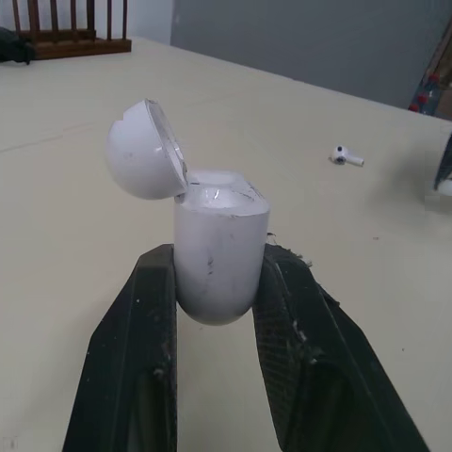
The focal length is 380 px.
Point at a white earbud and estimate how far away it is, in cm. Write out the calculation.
Position in the image: (341, 154)
Endpoints: (332, 151), (362, 166)
Apparent size = √((362 − 332)² + (166 − 151)²) = 34 px
Actual size ≈ 3.2 cm
Distance from the camera = focal length × actual size / apparent size = 380 × 3.2 / 34 = 35.8 cm
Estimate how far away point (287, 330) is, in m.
0.07
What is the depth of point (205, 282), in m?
0.08
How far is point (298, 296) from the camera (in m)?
0.07
